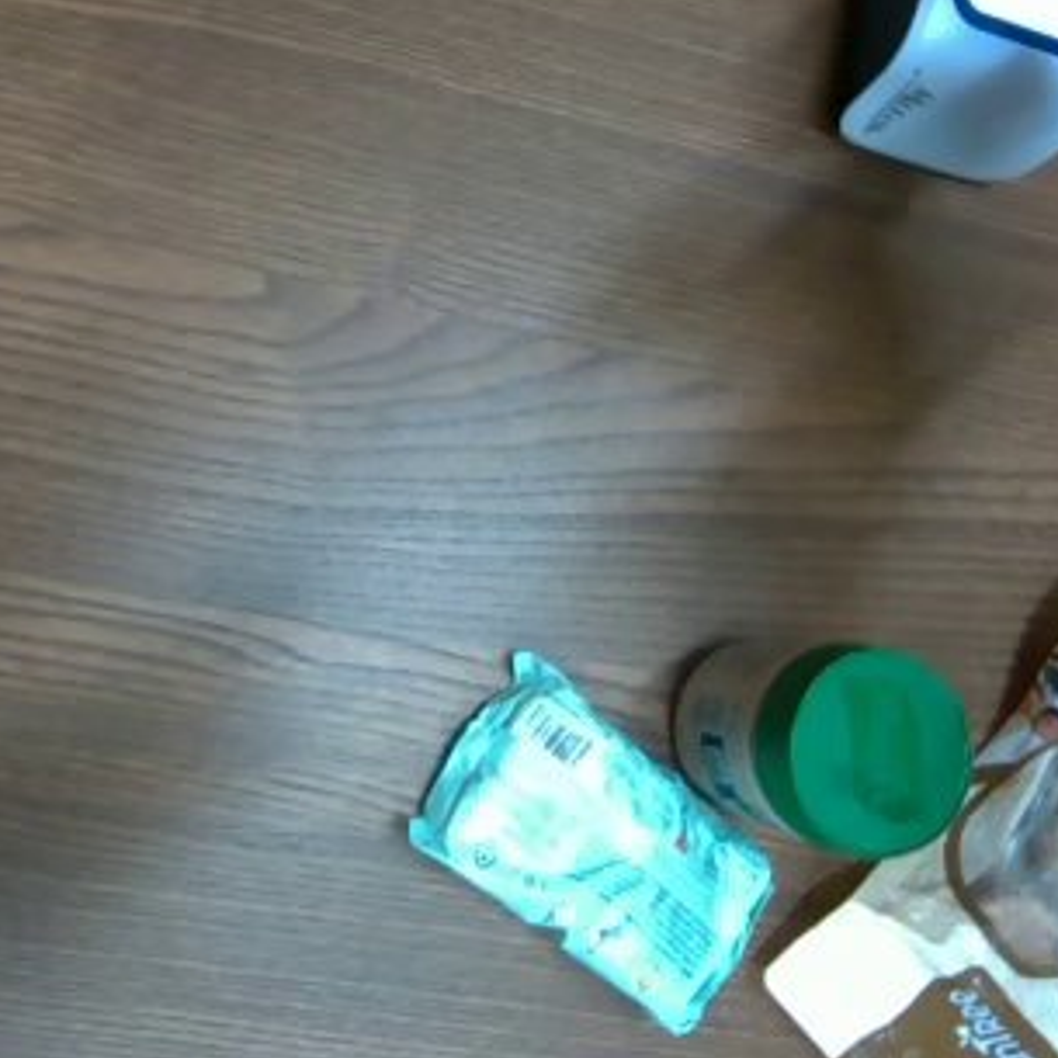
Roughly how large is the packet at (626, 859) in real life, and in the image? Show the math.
True size ~ 12.2 cm
Edge pixels: (460, 738), (746, 946)
Size in the image = sqrt((746 - 460)**2 + (946 - 738)**2) = 354 px
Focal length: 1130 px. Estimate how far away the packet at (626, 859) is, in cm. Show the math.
Distance from the camera = focal length * true size / size in the image = 1130 * 12.2 / 354 = 38.9 cm
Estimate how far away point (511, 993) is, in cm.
40.4
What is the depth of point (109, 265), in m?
0.401
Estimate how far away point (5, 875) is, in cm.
37.3
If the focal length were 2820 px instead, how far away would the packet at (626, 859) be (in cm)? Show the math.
Distance from the camera = focal length * true size / size in the image = 2820 * 12.2 / 354 = 97.2 cm
